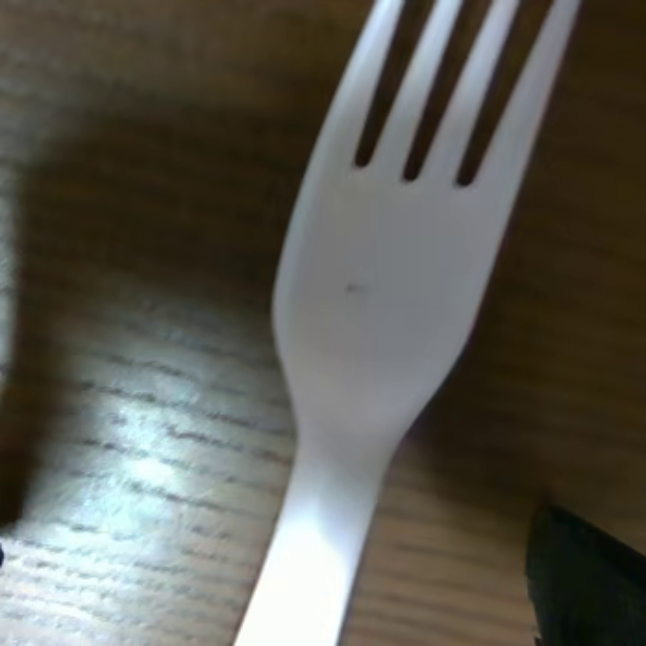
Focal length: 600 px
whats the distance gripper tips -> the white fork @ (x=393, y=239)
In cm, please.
Approx. 5.3 centimetres.
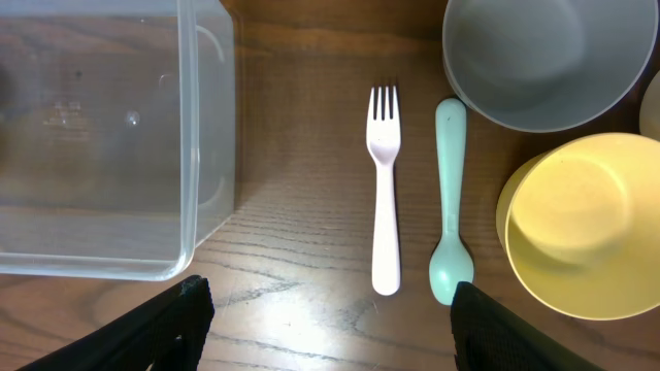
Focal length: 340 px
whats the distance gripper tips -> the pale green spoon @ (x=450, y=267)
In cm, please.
Approx. 19.3 centimetres.
